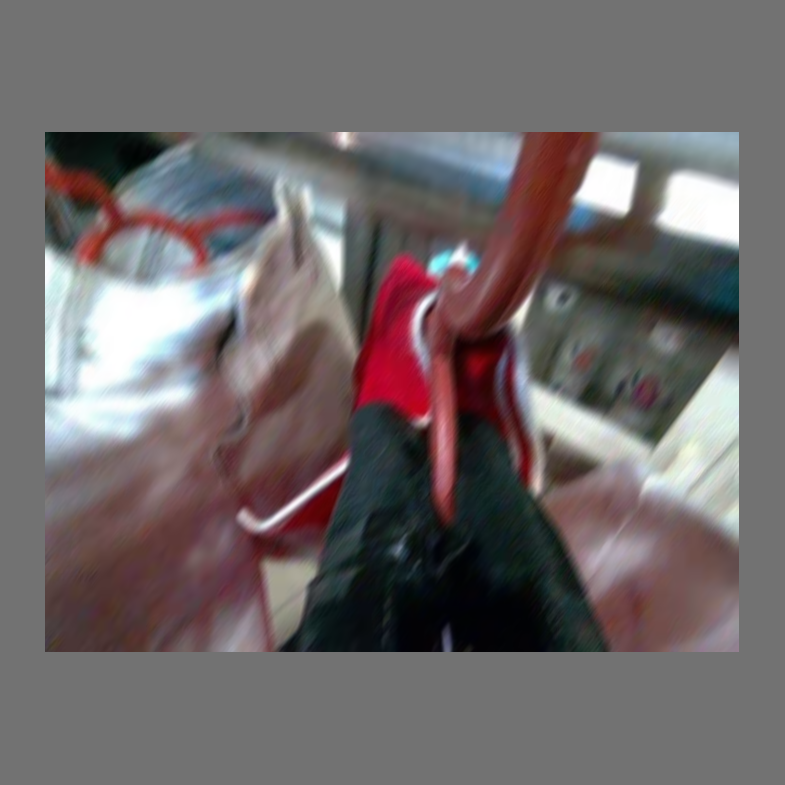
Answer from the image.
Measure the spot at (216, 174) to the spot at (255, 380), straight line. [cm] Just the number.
11.8
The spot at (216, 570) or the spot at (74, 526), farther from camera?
spot at (216, 570)
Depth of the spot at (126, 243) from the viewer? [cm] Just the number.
24.7
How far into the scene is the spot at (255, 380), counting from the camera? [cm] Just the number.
22.4
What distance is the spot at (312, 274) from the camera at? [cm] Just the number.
23.8
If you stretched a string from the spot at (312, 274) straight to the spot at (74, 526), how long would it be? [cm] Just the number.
15.8
